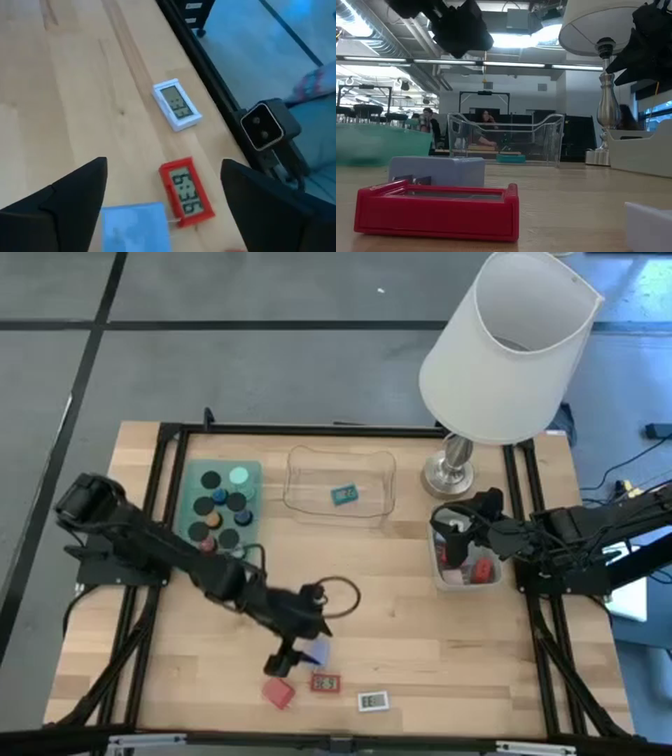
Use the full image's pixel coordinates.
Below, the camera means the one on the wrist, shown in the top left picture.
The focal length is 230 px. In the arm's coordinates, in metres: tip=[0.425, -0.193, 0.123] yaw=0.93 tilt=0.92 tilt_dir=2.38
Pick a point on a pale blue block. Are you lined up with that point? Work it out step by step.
Pale blue block: at (134, 225)
Going straight down, the gripper lands at: (135, 212)
Gap right in the picture ~ 0.000 m
Gap up in the picture ~ -0.011 m
Picture right, in the arm's axes = (cos(yaw), sin(yaw)) = (cos(0.93), sin(0.93)) = (0.598, 0.802)
Picture up, in the arm's axes = (-sin(yaw), cos(yaw)) = (-0.802, 0.598)
Move = gap right * picture right + gap up * picture up = 0.000 * (0.598, 0.802) + (-0.011) * (-0.802, 0.598) = (0.009, -0.007) m
New position = tip + move = (0.425, -0.193) + (0.009, -0.007) = (0.434, -0.200) m
Length of the move = sqrt(0.009**2 + (-0.007)**2) = 0.011 m
Lined up (within 0.02 m)? 0.011 < 0.02, so yes
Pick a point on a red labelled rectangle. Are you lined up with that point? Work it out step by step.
Red labelled rectangle: at (185, 190)
Going straight down, the gripper lands at: (135, 212)
Gap right in the picture ~ 0.051 m
Gap up in the picture ~ 0.025 m
Picture right, in the arm's axes = (cos(yaw), sin(yaw)) = (cos(0.93), sin(0.93)) = (0.598, 0.802)
Picture up, in the arm's axes = (-sin(yaw), cos(yaw)) = (-0.802, 0.598)
Move = gap right * picture right + gap up * picture up = 0.051 * (0.598, 0.802) + 0.025 * (-0.802, 0.598) = (0.010, 0.056) m
New position = tip + move = (0.425, -0.193) + (0.010, 0.056) = (0.435, -0.137) m
Length of the move = sqrt(0.010**2 + 0.056**2) = 0.057 m
Lined up (within 0.02 m)? 0.057 >= 0.02, so no
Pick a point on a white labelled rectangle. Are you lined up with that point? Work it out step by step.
White labelled rectangle: at (176, 105)
Going straight down, the gripper lands at: (135, 212)
Gap right in the picture ~ 0.049 m
Gap up in the picture ~ 0.126 m
Picture right, in the arm's axes = (cos(yaw), sin(yaw)) = (cos(0.93), sin(0.93)) = (0.598, 0.802)
Picture up, in the arm's axes = (-sin(yaw), cos(yaw)) = (-0.802, 0.598)
Move = gap right * picture right + gap up * picture up = 0.049 * (0.598, 0.802) + 0.126 * (-0.802, 0.598) = (-0.072, 0.115) m
New position = tip + move = (0.425, -0.193) + (-0.072, 0.115) = (0.353, -0.078) m
Length of the move = sqrt((-0.072)**2 + 0.115**2) = 0.136 m
Lined up (within 0.02 m)? 0.136 >= 0.02, so no
